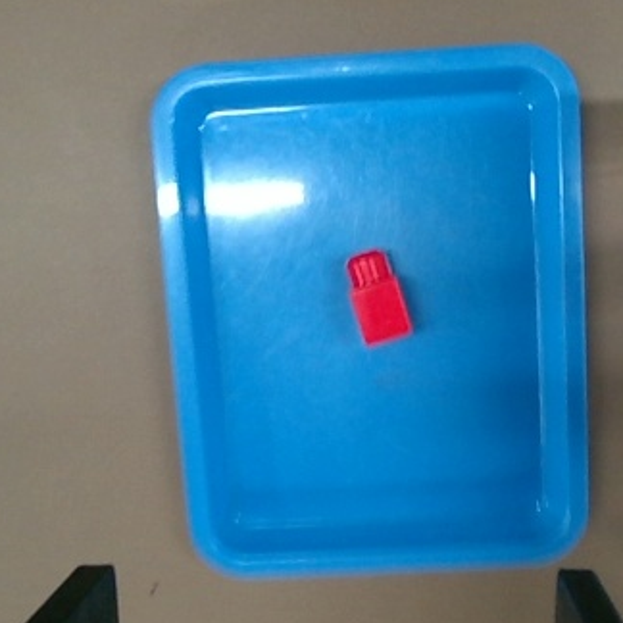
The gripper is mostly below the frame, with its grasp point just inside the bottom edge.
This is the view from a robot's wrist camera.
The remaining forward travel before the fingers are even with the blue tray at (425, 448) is 348 mm.
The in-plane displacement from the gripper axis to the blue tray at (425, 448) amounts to 39 mm to the right and 49 mm down.
